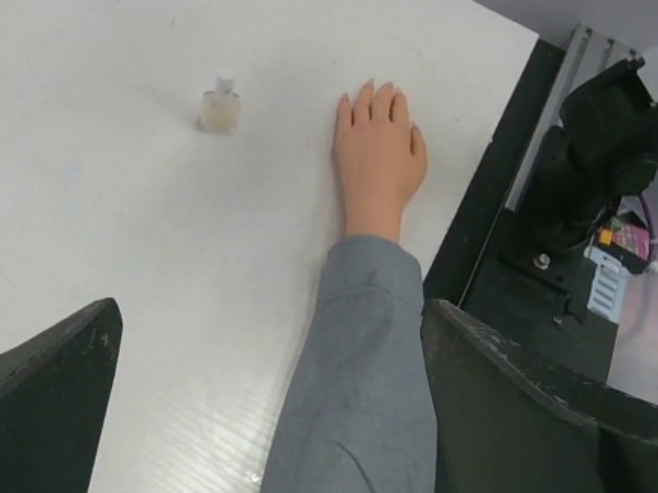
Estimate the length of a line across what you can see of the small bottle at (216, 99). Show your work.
True size ≈ 3.4 cm
Edges: (202, 98), (239, 103)
Size in the image = √((239 - 202)² + (103 - 98)²) = 37 px
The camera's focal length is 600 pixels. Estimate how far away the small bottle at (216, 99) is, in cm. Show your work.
Distance from the camera = focal length · true size / size in the image = 600 · 3.4 / 37 = 55.1 cm
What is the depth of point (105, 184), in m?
0.498
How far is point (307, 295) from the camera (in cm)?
47.7
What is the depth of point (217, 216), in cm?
50.2
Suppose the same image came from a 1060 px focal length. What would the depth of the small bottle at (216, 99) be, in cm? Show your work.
Distance from the camera = focal length · true size / size in the image = 1060 · 3.4 / 37 = 97.4 cm
